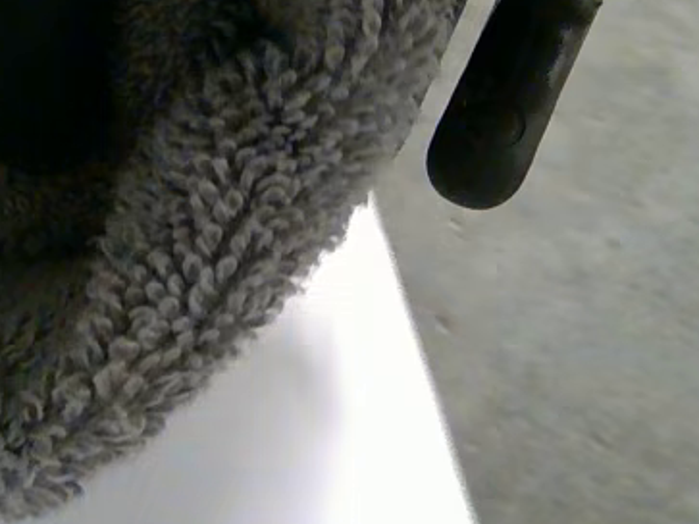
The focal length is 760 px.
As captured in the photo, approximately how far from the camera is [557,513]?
67.3cm

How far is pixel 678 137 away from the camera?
1.732 feet

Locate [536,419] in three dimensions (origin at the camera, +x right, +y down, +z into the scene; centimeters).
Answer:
(14.1, 11.9, 62.6)

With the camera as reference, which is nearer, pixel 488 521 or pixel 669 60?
pixel 669 60

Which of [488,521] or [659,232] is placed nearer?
[659,232]

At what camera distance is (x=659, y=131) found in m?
0.525

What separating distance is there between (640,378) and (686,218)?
132mm

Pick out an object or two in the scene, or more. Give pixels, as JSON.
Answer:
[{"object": "grey towel", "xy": [251, 174]}]

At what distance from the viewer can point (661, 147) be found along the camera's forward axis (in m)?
0.530

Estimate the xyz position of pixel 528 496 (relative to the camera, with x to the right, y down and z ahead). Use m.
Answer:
(0.142, 0.188, 0.663)

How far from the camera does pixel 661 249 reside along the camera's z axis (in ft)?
1.854

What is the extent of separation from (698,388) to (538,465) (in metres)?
0.133

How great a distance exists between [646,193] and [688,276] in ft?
0.247

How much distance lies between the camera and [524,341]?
59.2 cm

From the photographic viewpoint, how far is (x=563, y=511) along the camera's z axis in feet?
2.204

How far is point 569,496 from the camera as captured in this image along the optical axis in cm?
66.5

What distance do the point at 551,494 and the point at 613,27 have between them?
0.376 metres
